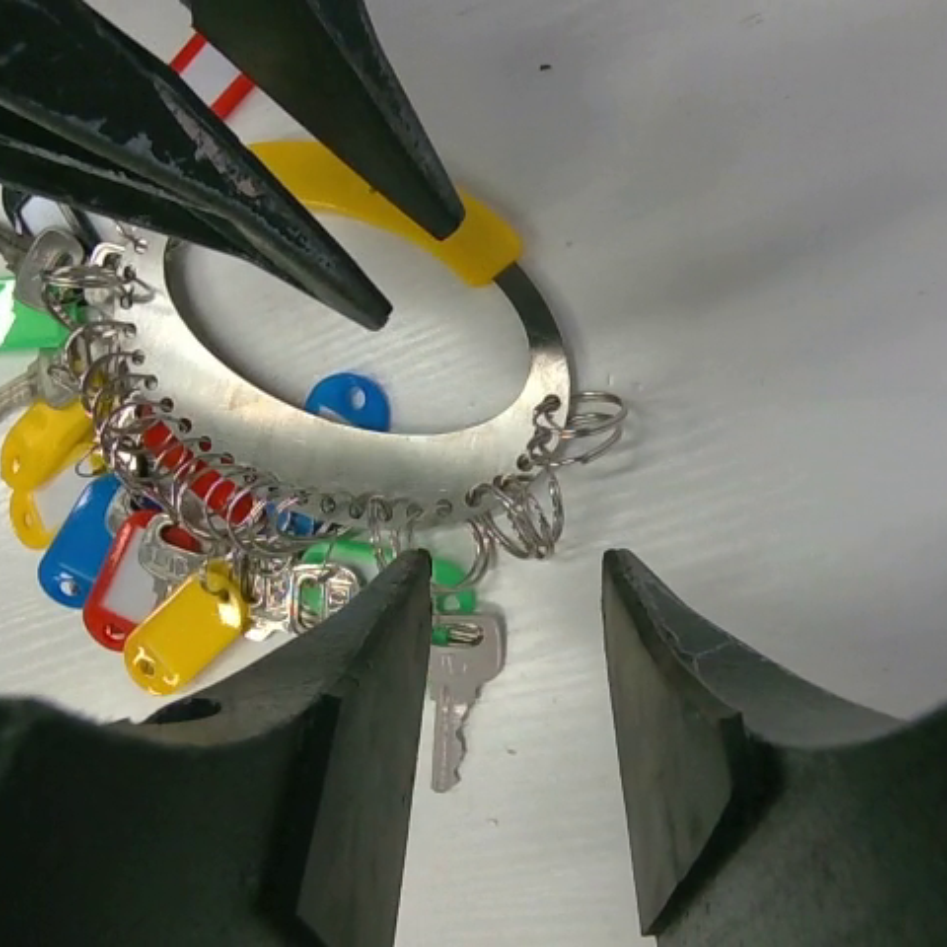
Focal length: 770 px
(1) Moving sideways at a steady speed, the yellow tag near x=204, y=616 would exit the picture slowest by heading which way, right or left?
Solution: right
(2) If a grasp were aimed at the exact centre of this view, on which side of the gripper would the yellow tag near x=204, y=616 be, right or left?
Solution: left
